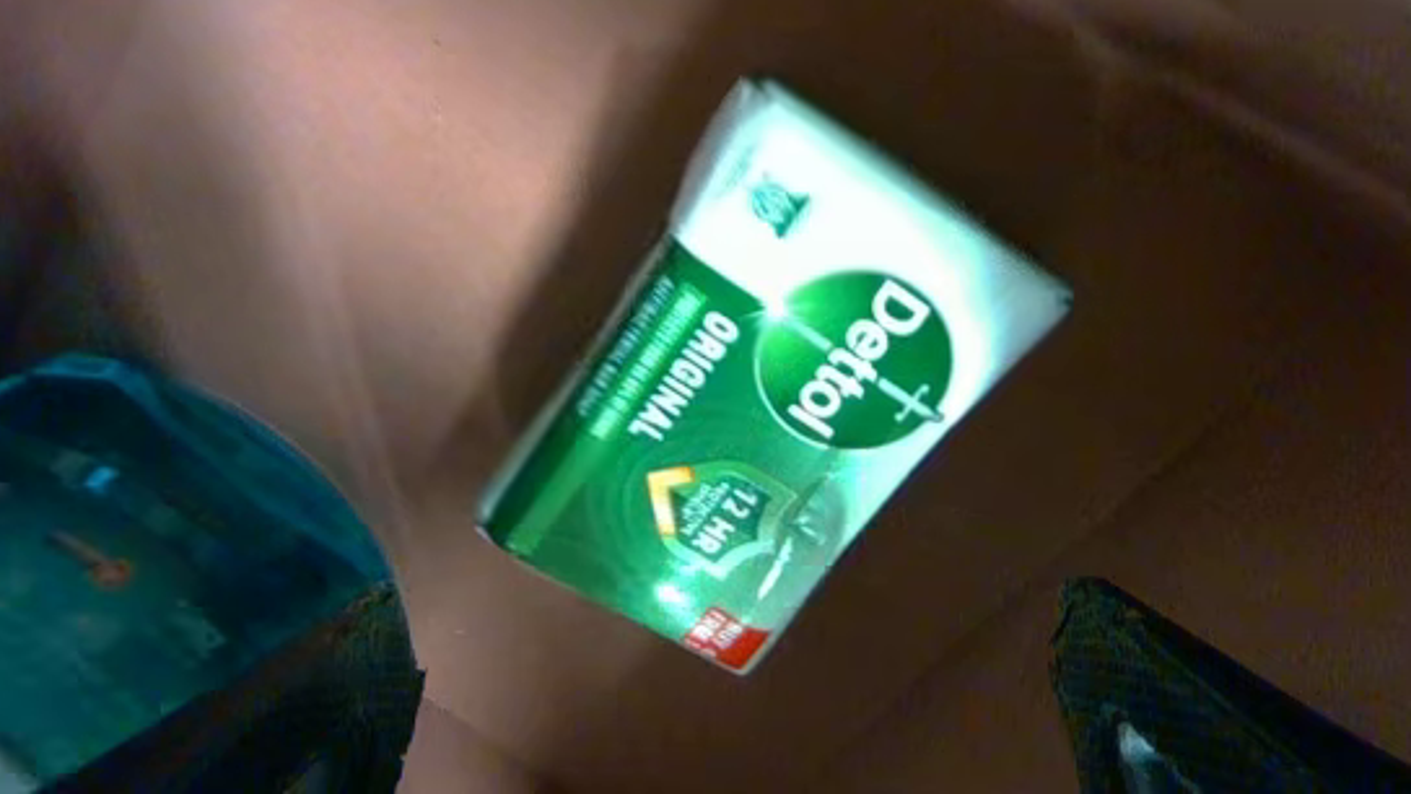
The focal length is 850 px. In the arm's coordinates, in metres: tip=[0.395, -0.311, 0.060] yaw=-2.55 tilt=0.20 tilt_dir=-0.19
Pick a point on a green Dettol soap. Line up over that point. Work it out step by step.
Green Dettol soap: pixel (831, 315)
Where the gripper would land: (770, 483)
Offset right in the image ≈ 0.008 m
Offset up in the image ≈ 0.027 m
Image right, in the arm's axes = (cos(yaw), sin(yaw)) = (cos(-2.55), sin(-2.55)) = (-0.830, -0.558)
Image up, in the arm's axes = (-sin(yaw), cos(yaw)) = (0.558, -0.830)
Move = offset right × image right + offset up × image up = 0.008 × (-0.830, -0.558) + 0.027 × (0.558, -0.830) = (0.008, -0.027) m
New position = tip + move = (0.395, -0.311) + (0.008, -0.027) = (0.403, -0.338) m
Length of the move = √(0.008² + (-0.027)²) = 0.028 m
Lined up before moving (within 0.02 m)? 0.028 ≥ 0.02, so no
